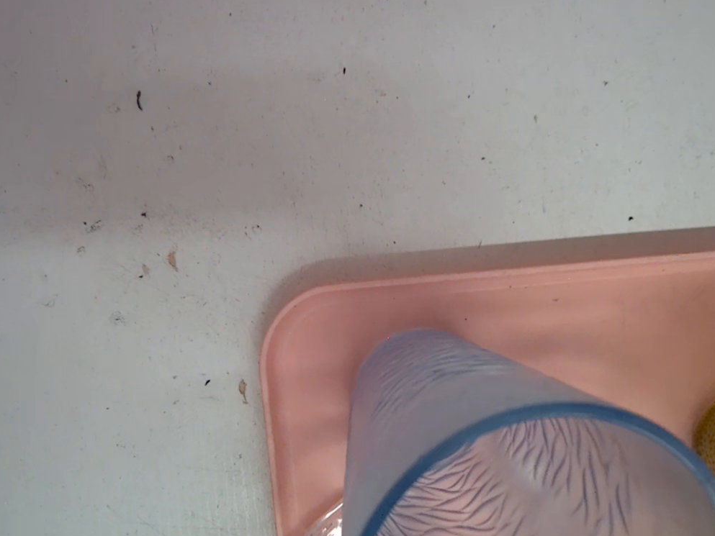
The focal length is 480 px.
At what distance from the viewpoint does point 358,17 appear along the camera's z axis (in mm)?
220

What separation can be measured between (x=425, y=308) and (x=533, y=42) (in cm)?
12.1

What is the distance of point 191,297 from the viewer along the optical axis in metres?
0.221

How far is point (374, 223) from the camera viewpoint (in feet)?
0.736

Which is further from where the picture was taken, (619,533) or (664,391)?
(664,391)

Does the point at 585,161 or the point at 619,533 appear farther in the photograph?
the point at 585,161

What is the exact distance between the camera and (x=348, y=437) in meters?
0.202

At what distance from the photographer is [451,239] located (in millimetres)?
226

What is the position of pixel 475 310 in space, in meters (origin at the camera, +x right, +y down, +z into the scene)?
(0.056, 0.019, 0.225)

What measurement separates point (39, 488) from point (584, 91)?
304mm

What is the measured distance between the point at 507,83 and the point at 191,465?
22.1cm

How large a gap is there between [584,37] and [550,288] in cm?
10.6

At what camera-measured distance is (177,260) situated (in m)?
0.220

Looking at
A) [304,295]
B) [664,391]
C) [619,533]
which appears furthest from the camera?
[664,391]

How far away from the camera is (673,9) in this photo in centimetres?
22.8

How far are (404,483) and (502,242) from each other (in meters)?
0.162

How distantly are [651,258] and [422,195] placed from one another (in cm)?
11.0

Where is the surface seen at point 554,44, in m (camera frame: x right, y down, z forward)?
(0.089, -0.092, 0.225)

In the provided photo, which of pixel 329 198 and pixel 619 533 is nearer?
pixel 619 533

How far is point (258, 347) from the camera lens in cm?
22.4

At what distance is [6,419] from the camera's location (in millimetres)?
219

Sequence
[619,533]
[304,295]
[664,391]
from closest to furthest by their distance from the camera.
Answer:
[619,533] → [304,295] → [664,391]

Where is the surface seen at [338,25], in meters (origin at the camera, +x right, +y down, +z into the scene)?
(-0.007, -0.096, 0.220)
